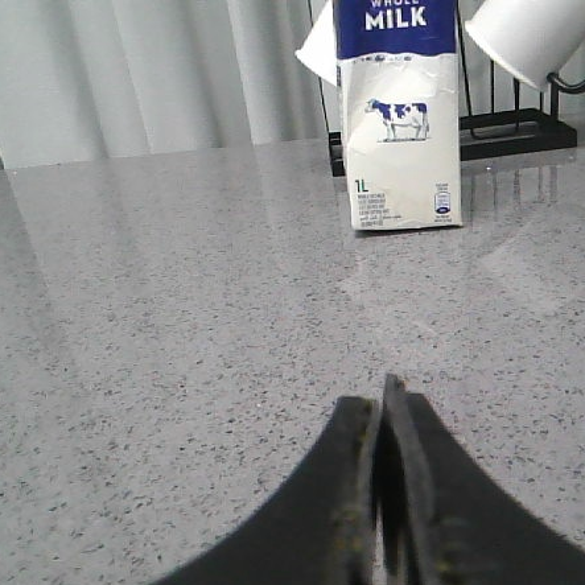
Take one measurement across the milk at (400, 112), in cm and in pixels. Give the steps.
Actual size ≈ 7.0 cm
Edge pixels: (342, 115), (457, 111)
Size in pixels = √((457 - 342)² + (115 - 111)²) = 115 px
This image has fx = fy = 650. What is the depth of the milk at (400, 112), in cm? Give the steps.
Depth = focal length × actual size / size in pixels = 650 × 7.0 / 115 = 39.6 cm
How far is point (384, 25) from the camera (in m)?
0.38
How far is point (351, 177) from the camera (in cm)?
41.3
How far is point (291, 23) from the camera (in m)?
0.71
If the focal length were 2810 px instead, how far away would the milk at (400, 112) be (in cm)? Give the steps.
Depth = focal length × actual size / size in pixels = 2810 × 7.0 / 115 = 171.0 cm
